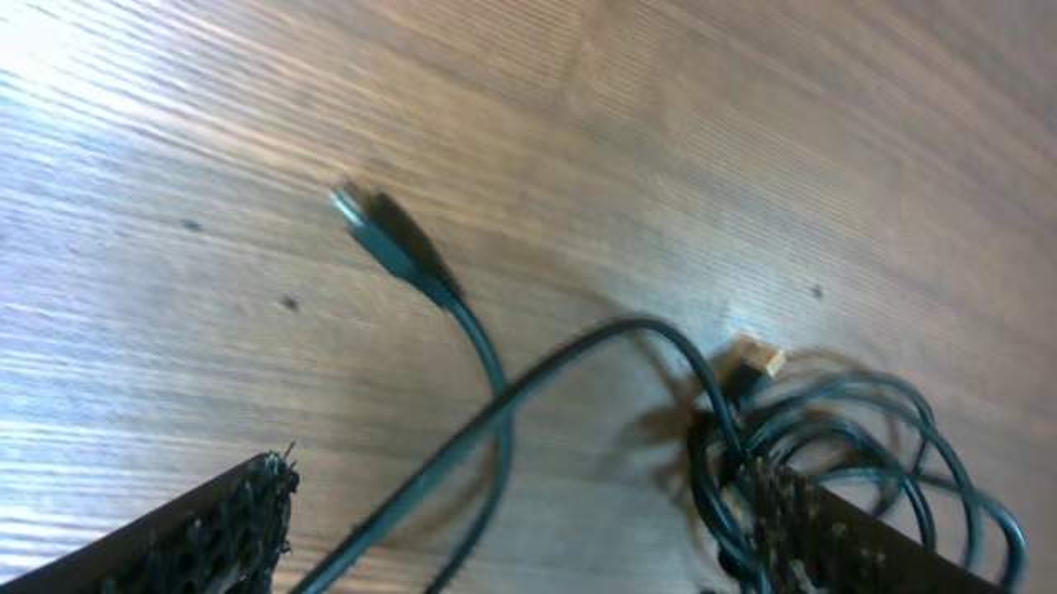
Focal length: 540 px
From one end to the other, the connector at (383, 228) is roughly 0.05 metres.
